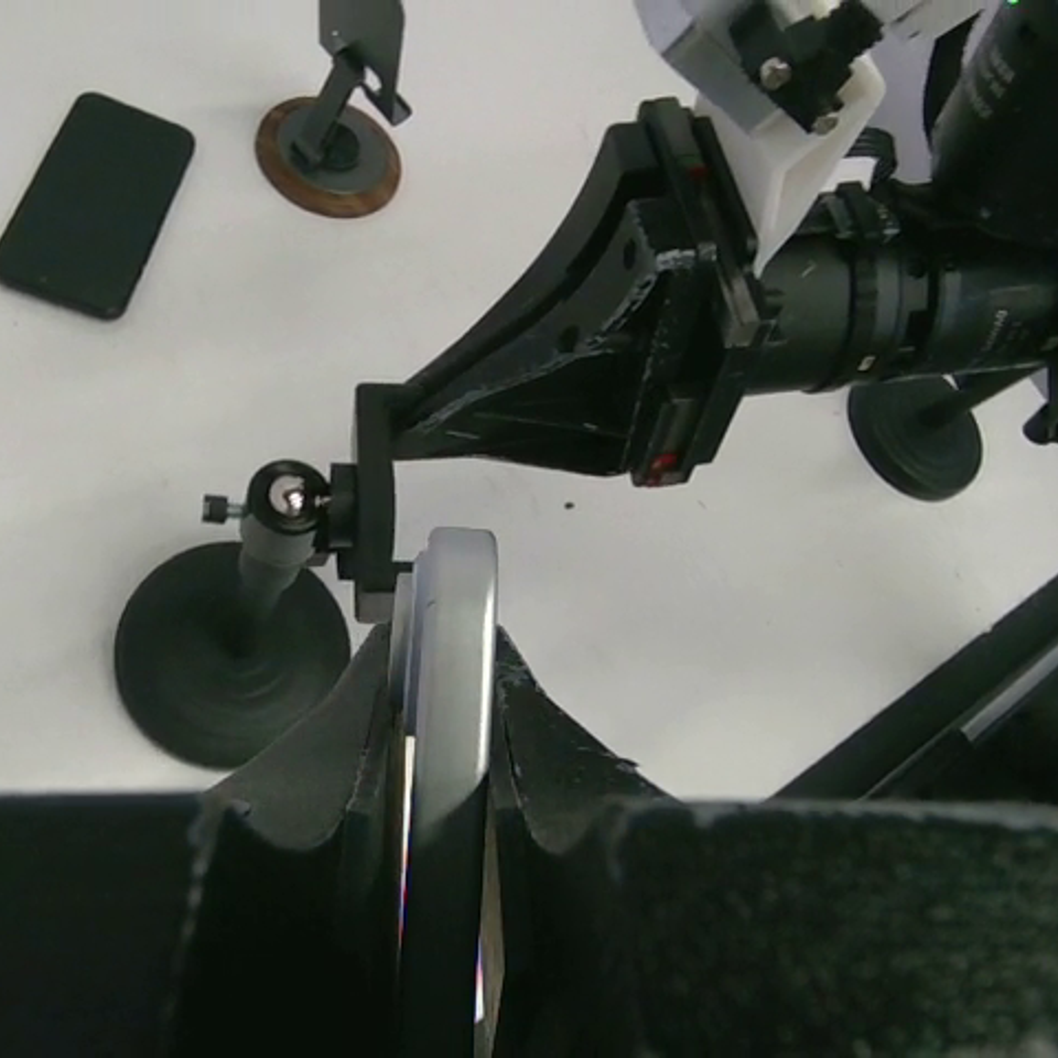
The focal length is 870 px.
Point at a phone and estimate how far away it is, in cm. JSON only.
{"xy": [78, 241], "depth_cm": 46.9}
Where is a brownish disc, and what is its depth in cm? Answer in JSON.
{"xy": [355, 192], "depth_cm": 54.2}
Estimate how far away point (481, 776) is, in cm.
9.1
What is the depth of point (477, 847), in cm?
9.0
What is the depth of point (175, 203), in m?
0.507
